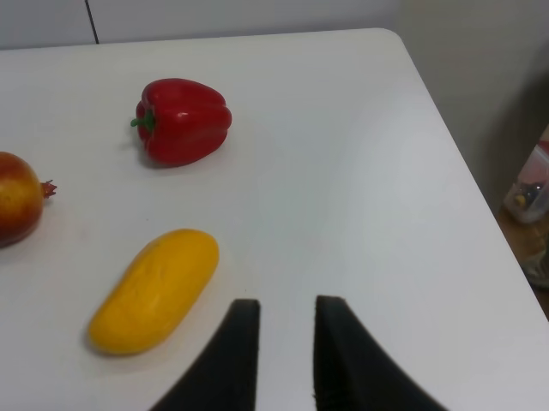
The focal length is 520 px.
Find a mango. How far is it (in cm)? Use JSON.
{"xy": [155, 289], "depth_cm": 38.4}
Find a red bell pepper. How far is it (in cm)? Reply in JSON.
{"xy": [184, 119], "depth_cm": 48.5}
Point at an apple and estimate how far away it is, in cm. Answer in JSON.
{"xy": [16, 199], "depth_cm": 42.9}
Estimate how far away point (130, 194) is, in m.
0.505
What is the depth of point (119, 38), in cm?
66.6
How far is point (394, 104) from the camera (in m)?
0.602
